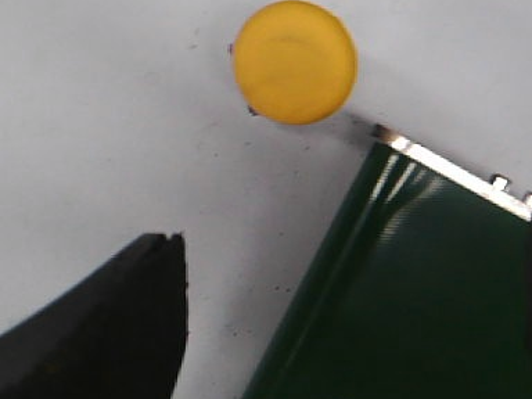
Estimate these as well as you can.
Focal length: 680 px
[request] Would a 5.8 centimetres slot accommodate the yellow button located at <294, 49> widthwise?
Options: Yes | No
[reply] Yes
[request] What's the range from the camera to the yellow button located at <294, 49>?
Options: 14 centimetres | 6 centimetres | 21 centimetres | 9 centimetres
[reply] 21 centimetres
